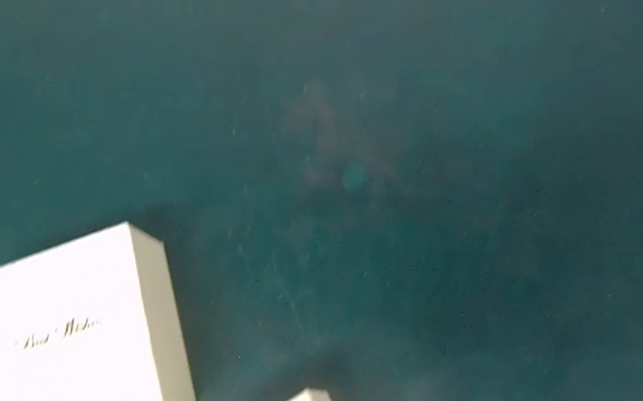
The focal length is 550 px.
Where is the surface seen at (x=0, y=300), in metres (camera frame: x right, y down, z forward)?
(-0.145, 0.044, 0.253)

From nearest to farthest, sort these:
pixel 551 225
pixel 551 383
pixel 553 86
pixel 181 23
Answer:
pixel 551 383 < pixel 551 225 < pixel 553 86 < pixel 181 23

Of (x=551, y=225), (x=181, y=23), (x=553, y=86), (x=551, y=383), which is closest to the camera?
(x=551, y=383)

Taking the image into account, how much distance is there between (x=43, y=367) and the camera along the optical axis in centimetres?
24.0

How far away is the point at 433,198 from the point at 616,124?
9.8cm

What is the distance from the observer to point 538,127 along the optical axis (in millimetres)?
281

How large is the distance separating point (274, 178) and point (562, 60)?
0.16m

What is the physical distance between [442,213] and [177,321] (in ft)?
0.46

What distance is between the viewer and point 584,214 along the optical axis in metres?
0.26

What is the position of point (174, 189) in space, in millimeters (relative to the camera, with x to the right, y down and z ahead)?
(-77, -4, 299)

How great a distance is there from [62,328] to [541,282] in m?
0.22

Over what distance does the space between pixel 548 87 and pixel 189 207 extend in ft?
0.64

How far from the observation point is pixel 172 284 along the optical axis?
282 millimetres

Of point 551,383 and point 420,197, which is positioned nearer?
point 551,383

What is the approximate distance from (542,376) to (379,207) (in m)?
0.11

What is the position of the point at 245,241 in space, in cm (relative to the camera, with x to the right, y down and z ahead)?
(-3.8, 2.1, 28.4)

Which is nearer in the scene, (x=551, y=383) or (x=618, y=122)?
(x=551, y=383)

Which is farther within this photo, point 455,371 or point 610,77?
point 610,77

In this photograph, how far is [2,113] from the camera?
0.33 m

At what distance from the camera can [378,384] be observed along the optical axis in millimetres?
252

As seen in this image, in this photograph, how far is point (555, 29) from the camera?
297mm

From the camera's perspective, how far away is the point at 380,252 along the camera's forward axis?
0.27 m

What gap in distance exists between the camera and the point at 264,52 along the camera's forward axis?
1.041ft
